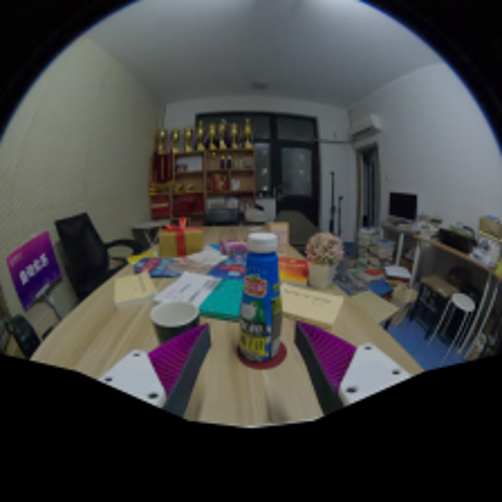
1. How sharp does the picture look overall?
Rather soft and low-resolution
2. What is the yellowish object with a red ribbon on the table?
It looks like a gift box tied with a red bow.
3. Find the depth of the red coaster seen at column 263, row 364.
approx. 11.5 inches
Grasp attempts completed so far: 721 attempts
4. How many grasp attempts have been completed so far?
So far, 721 grasp attempts have been completed.
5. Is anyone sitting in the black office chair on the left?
No, the black chair is empty.
6. Planning a pinch grasp on the tall bottle seen at column 261, row 296: how wide is it?
approx. 2.0 inches
